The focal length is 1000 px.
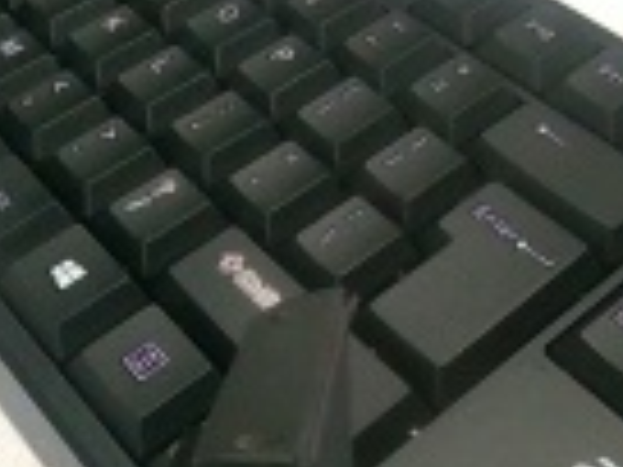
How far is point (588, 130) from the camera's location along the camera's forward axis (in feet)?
0.592

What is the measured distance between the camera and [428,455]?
140 millimetres

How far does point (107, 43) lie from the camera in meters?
0.207

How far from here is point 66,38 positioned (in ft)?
0.700

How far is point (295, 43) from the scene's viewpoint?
19.9cm

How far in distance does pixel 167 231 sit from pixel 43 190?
0.027m

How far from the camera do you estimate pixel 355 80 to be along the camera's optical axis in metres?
0.190

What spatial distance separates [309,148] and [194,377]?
5.2 cm

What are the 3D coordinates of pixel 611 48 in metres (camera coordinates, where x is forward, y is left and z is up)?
(0.189, -0.058, 0.035)

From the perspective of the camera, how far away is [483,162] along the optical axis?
0.575ft

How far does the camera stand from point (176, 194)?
176 mm

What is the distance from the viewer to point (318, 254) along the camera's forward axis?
0.162 m

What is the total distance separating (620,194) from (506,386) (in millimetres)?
40

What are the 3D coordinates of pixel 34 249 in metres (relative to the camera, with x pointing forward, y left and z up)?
(0.176, 0.047, -0.003)

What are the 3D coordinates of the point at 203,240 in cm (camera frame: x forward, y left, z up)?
(17.3, 1.8, -0.1)
